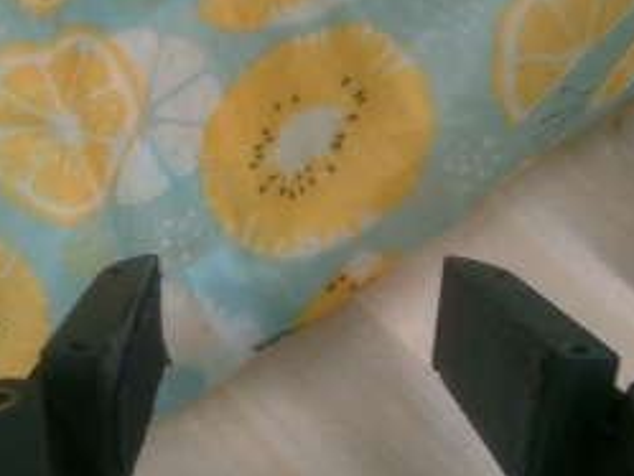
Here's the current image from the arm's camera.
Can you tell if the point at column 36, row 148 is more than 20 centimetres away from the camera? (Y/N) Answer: N
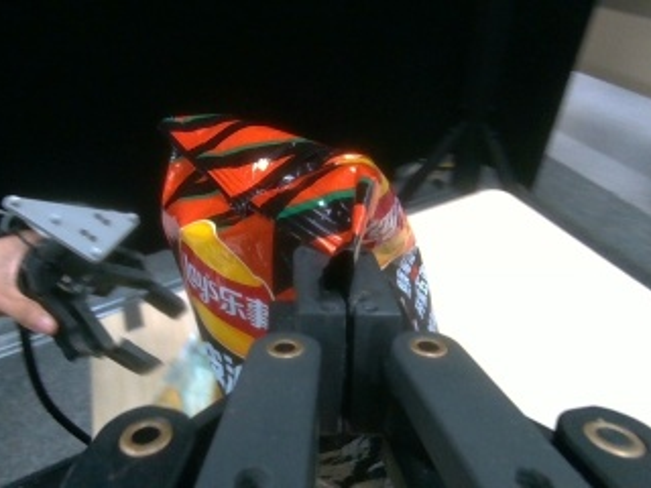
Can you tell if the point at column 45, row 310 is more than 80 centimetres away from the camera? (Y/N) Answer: N
